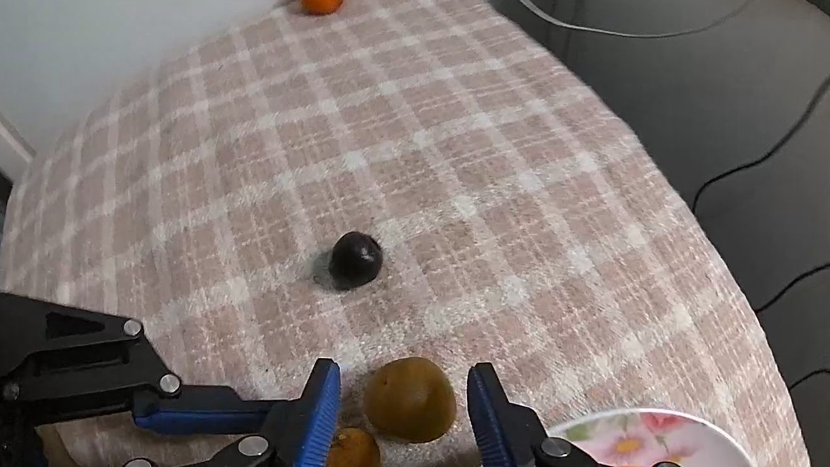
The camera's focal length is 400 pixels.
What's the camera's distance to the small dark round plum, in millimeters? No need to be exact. 161
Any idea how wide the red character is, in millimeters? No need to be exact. red character not visible
